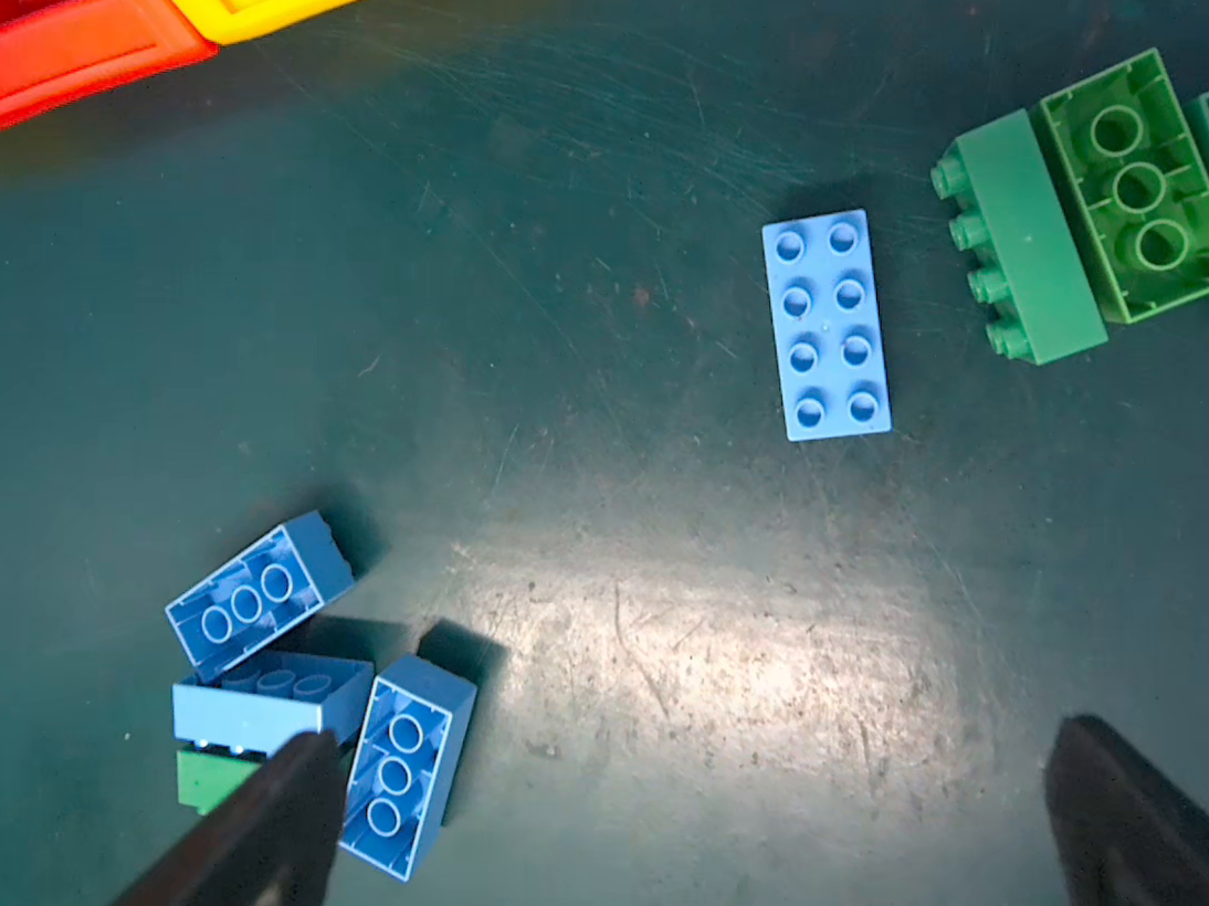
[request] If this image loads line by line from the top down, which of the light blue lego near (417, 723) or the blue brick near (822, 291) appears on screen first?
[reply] the blue brick
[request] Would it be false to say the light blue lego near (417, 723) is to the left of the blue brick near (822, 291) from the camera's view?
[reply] no
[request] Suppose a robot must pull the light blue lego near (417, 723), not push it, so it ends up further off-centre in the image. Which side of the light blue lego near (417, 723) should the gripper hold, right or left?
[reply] left
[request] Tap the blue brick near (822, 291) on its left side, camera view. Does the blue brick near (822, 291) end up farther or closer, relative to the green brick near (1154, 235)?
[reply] closer
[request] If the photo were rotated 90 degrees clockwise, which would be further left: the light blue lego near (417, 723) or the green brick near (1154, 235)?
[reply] the light blue lego
